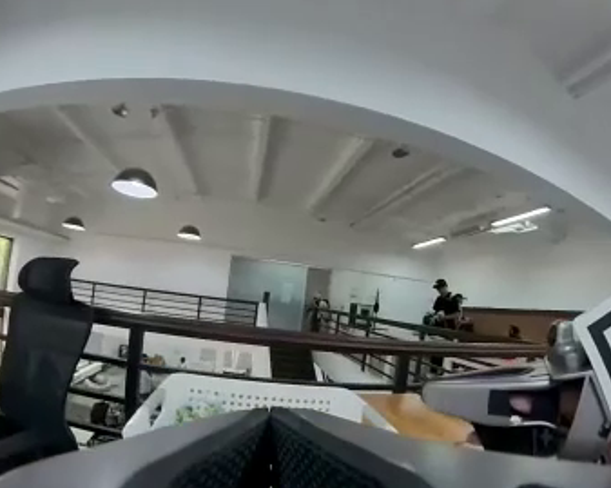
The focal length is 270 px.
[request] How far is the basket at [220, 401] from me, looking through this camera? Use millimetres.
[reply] Looks like 438 millimetres.
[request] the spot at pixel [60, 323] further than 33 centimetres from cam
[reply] yes
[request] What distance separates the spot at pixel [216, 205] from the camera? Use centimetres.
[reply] 683.0 centimetres or so.
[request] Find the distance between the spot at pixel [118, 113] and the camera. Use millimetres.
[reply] 2494 millimetres or so.
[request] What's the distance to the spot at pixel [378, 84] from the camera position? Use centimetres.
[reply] Around 147.1 centimetres.
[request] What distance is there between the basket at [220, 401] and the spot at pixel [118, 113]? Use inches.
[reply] About 129.5 inches.
